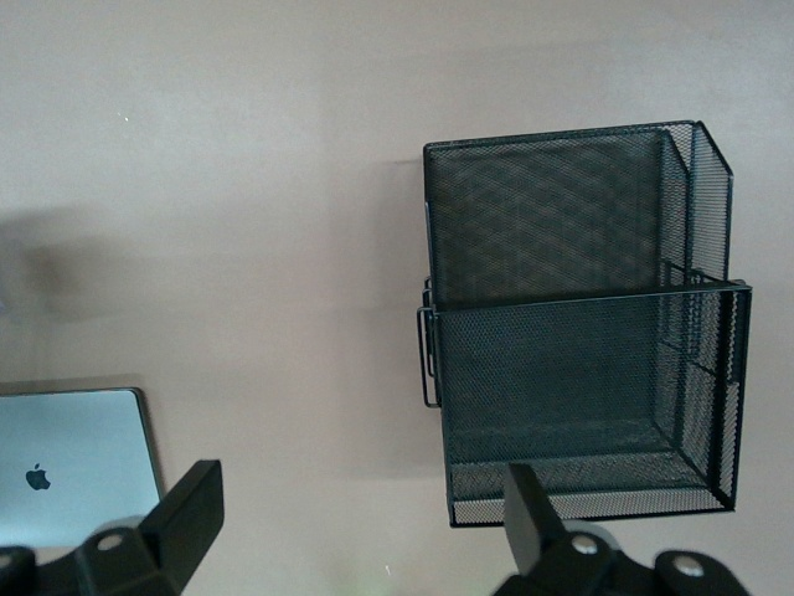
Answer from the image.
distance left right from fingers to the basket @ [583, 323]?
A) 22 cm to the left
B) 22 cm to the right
B
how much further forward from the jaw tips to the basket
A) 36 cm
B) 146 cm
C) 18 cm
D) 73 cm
A
